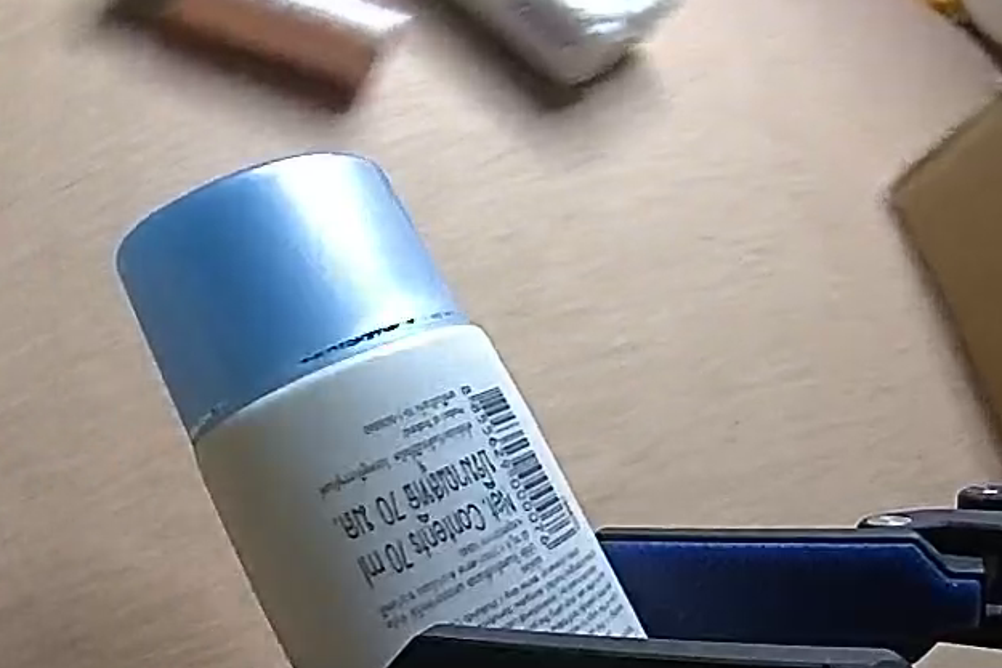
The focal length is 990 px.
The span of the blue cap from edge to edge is four centimetres.
